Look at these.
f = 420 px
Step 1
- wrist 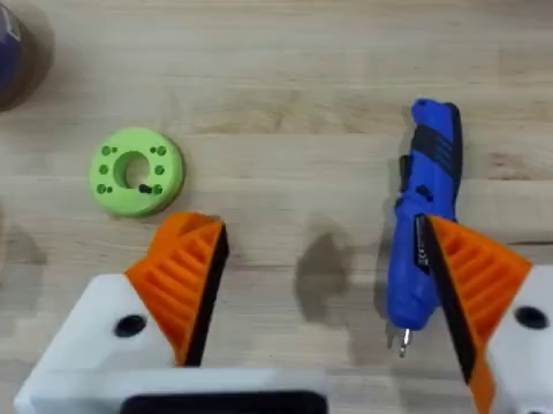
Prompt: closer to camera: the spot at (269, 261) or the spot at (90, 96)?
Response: The spot at (269, 261).

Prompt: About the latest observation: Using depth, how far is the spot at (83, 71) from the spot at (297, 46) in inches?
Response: Approx. 9.2 inches.

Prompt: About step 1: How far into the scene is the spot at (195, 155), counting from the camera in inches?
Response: Approx. 17.2 inches.

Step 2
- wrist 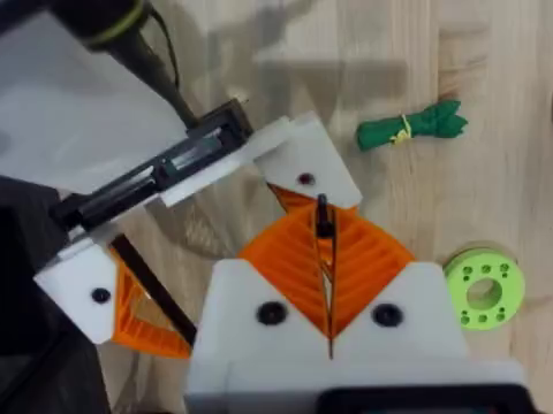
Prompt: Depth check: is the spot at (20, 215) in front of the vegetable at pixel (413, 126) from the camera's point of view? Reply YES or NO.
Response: NO.

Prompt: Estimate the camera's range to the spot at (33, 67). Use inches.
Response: Approx. 4.7 inches.

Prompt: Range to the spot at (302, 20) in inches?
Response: Approx. 14.3 inches.

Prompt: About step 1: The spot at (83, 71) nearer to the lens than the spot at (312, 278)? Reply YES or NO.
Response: NO.

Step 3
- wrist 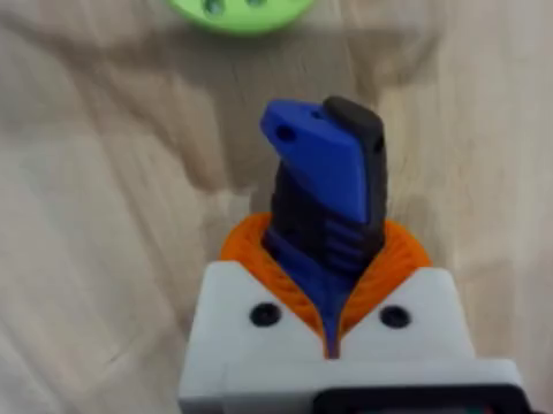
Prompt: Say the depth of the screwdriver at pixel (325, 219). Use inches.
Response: Approx. 6.6 inches.

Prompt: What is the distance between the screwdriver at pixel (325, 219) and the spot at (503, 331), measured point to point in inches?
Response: Approx. 9.4 inches.

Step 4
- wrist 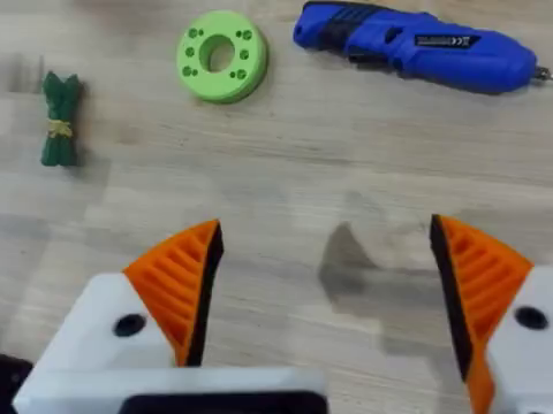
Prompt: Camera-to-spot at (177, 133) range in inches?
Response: Approx. 17.4 inches.

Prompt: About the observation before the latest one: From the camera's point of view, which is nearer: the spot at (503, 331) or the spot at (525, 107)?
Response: The spot at (525, 107).

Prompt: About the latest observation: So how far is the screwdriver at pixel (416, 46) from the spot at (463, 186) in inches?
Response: Approx. 4.9 inches.

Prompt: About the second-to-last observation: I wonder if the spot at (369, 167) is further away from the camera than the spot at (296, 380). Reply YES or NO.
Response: YES.

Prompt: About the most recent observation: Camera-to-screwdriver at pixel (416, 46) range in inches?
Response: Approx. 13.0 inches.

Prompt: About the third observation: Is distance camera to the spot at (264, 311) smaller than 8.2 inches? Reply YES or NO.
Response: YES.

